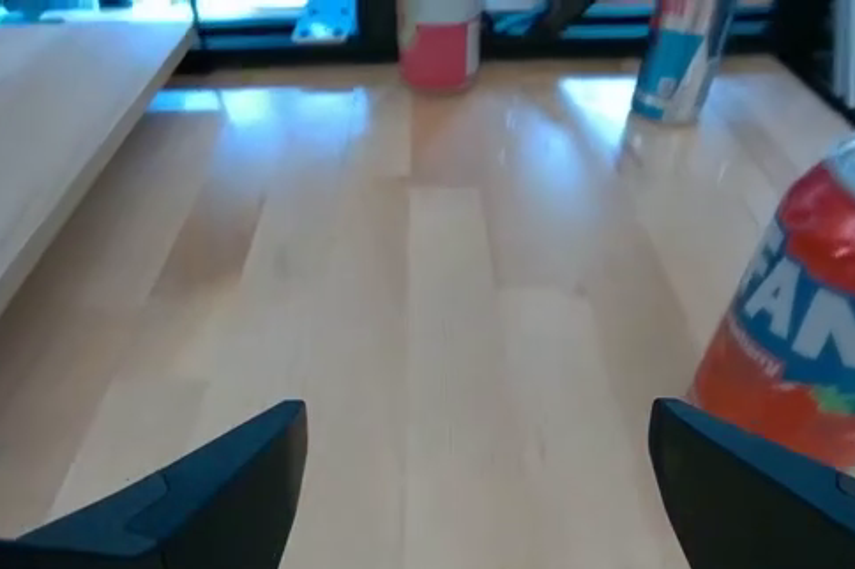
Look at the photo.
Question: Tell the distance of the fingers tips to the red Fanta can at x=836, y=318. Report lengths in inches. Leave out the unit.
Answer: 4.8

